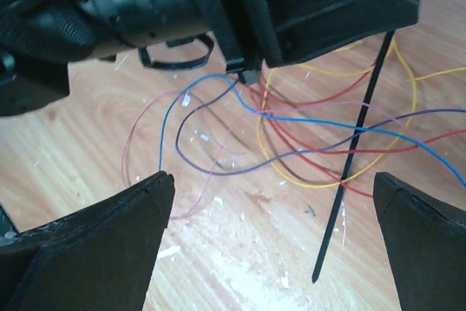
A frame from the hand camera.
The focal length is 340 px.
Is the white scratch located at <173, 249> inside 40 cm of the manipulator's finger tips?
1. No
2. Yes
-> 2
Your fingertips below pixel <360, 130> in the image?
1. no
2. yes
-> 2
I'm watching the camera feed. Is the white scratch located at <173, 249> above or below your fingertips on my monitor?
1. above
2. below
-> 2
